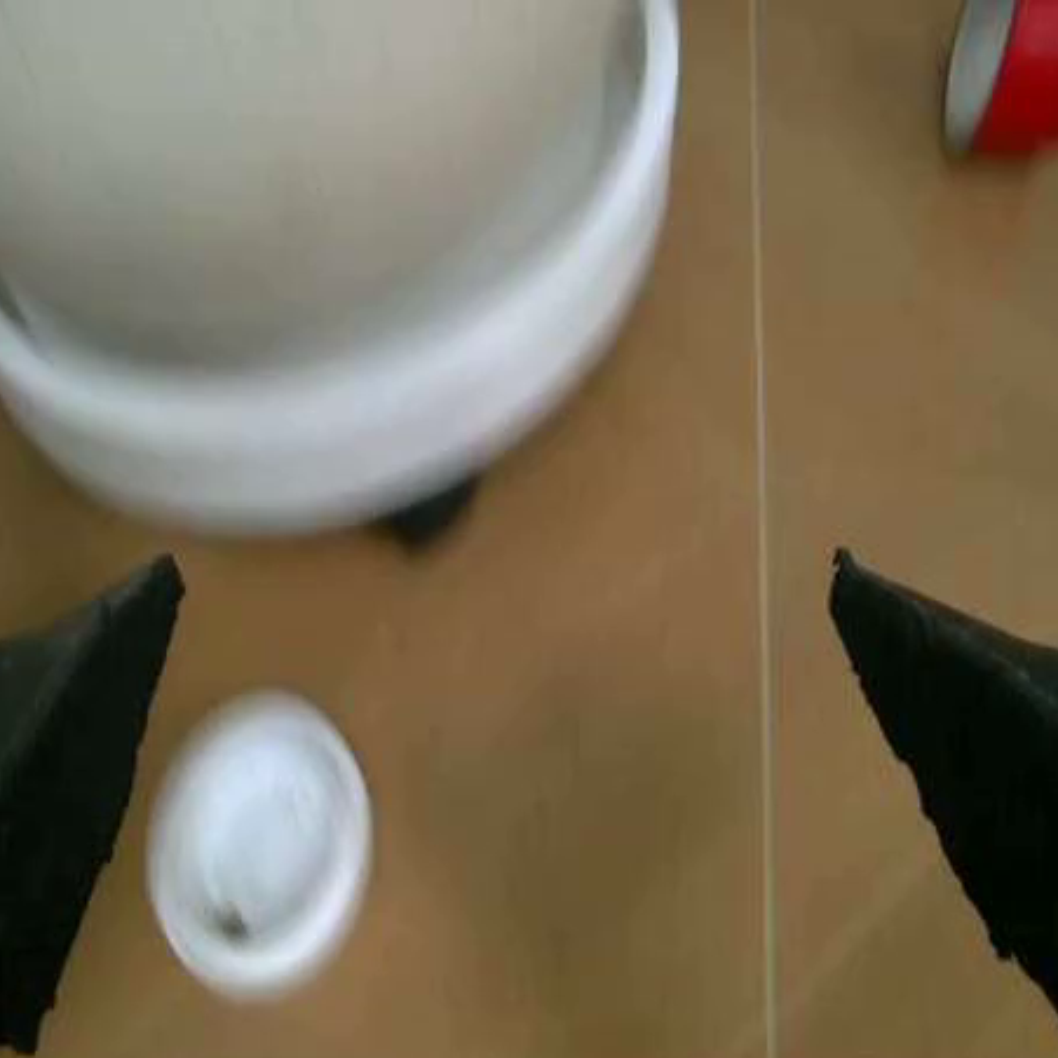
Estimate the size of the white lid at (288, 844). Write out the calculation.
Real size ≈ 9.9 cm
Opposite edges: (148, 844), (371, 844)
Apparent size = 371 - 148 = 223 px
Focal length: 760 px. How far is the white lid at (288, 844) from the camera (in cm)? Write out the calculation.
Distance = focal length · real size / apparent size = 760 · 9.9 / 223 = 33.7 cm
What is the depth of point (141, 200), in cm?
24.5
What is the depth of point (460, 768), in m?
0.35
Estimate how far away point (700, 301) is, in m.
0.45
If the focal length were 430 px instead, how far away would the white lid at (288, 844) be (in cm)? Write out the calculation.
Distance = focal length · real size / apparent size = 430 · 9.9 / 223 = 19.1 cm
